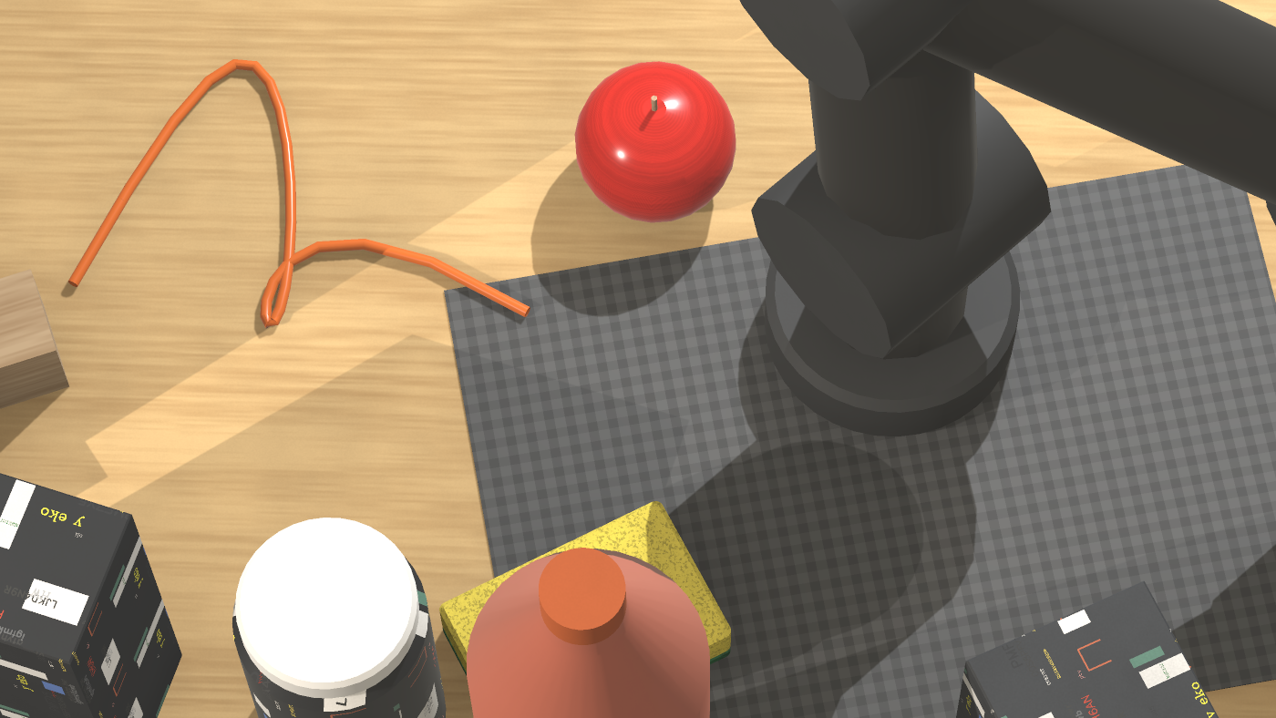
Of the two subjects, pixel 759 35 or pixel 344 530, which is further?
pixel 759 35

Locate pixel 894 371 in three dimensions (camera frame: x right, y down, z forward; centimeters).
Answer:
(10.8, 0.5, 176.0)

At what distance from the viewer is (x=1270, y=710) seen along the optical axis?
173.6 cm

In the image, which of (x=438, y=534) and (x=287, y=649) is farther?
(x=438, y=534)

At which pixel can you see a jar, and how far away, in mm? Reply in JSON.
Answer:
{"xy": [335, 627], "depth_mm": 1604}

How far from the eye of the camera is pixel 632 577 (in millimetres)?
1481

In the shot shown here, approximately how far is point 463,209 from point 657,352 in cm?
11.0

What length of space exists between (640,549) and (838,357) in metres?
0.119

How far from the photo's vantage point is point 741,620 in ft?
5.756

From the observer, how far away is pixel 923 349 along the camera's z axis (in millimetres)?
1759

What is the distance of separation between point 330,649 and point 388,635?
23 millimetres

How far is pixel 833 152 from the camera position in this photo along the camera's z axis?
1620 mm

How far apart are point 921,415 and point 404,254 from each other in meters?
0.239

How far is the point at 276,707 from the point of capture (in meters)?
1.627

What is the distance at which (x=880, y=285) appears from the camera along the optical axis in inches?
65.14

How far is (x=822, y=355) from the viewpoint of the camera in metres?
1.763

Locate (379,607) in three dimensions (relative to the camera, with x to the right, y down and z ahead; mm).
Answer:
(-100, 96, 1607)
